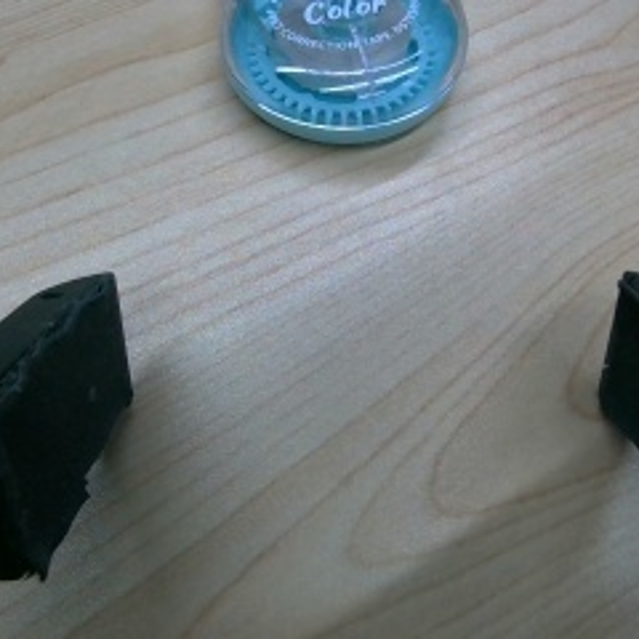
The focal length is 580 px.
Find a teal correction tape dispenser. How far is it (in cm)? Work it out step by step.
Position in the image: (344, 65)
Edge pixels: (230, 71), (459, 71)
Span in pixels = 459 - 230 = 229 px
Physical span ≈ 4.9 cm
Distance from the camera = focal length × physical span / span in pixels = 580 × 4.9 / 229 = 12.4 cm
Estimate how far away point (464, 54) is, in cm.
12.4
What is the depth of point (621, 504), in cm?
9.5
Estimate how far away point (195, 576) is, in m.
0.090
